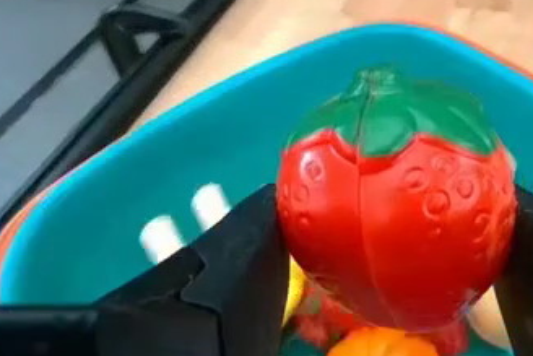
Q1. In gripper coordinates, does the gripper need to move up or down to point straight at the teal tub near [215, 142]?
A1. Down.

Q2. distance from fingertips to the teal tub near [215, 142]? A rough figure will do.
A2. Approximately 145mm.

